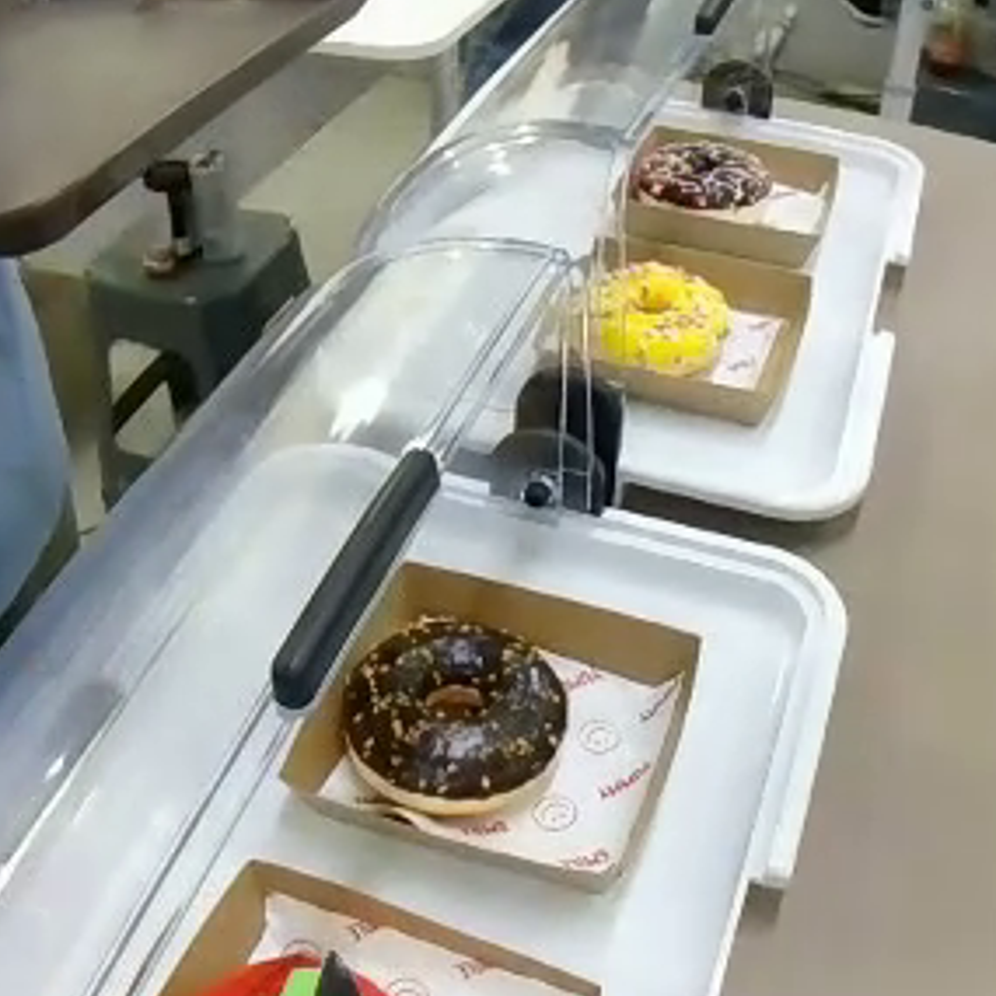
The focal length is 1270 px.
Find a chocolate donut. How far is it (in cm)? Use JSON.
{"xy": [456, 711], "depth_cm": 51.8}
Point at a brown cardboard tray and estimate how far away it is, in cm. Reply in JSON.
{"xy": [225, 941], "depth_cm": 44.3}
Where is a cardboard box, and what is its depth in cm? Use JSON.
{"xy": [644, 651], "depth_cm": 55.7}
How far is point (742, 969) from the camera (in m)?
0.476
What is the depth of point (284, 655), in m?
0.312
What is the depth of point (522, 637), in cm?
56.5
